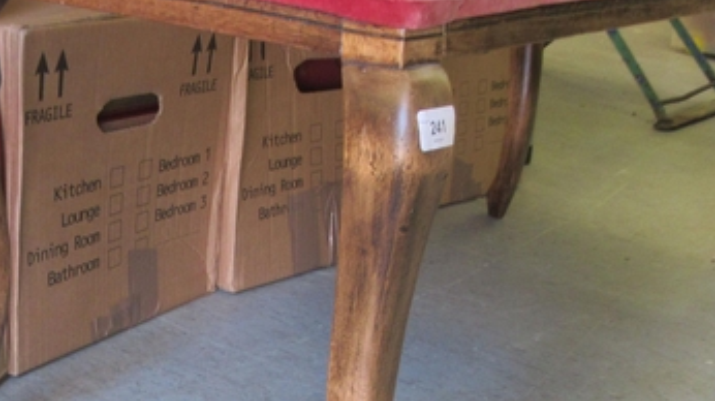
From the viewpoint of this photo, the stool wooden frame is 1.34 m away.
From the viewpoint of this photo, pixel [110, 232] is 2.02 m away.
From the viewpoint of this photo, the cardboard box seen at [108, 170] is 1.98 m away.
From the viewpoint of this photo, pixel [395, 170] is 1.32 m away.
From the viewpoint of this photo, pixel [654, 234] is 2.64 m away.
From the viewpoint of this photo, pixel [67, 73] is 1.86 m away.
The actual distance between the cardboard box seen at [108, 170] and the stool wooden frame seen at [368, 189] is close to 0.71 m.
